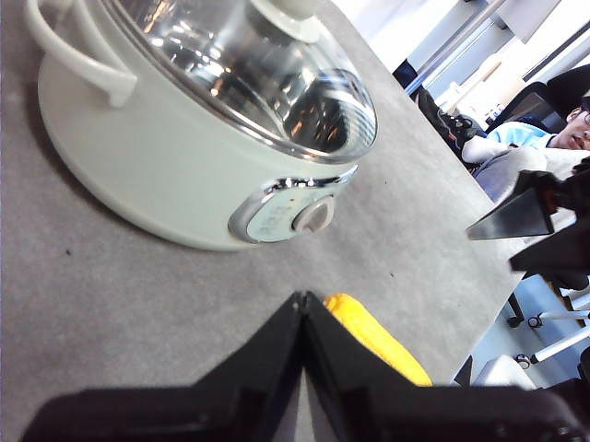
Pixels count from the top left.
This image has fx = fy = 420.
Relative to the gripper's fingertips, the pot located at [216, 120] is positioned 49 millimeters left, 42 millimeters up and 128 millimeters forward.
